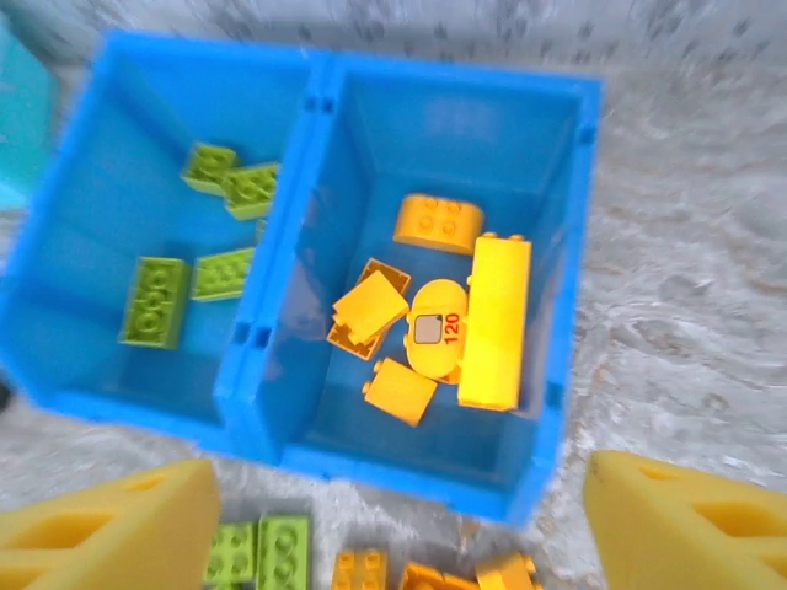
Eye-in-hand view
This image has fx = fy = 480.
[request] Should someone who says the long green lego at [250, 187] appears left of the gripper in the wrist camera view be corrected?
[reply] No
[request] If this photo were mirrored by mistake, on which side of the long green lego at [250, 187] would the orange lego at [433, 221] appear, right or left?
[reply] Left
